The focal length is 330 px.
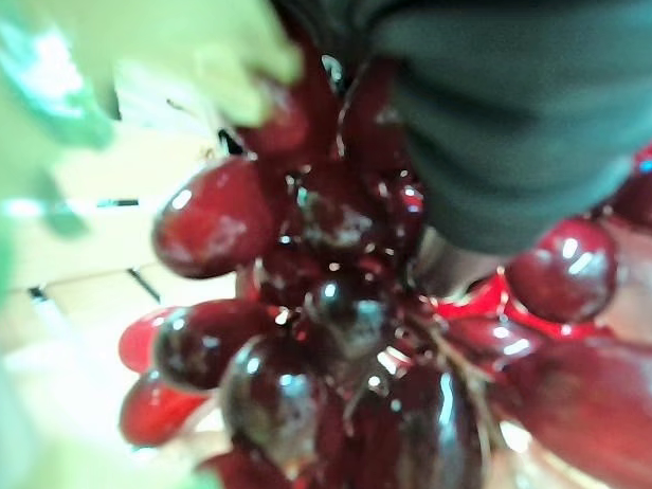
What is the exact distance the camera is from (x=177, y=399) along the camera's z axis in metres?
0.122

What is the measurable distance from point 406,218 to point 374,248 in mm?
12

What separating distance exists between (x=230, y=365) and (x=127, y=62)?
0.079 meters

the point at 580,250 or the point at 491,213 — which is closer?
the point at 491,213

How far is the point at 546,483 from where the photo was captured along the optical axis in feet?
0.308

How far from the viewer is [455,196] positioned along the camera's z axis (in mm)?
62

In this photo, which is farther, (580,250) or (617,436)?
(580,250)

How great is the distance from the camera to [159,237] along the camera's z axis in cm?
8.5

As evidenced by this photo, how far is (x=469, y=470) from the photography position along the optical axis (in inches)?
2.89

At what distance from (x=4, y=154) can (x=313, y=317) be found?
197mm

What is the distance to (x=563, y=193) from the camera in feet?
0.183

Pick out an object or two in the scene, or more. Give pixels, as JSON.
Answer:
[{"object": "grapes", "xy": [348, 352]}]

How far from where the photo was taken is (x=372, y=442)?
0.268 feet

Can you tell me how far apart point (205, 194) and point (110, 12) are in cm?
4.2

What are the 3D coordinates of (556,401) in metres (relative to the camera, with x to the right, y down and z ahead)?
(0.051, 0.035, 0.071)

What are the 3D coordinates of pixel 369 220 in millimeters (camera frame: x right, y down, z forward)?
(11, -6, 86)

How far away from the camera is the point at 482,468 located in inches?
2.98
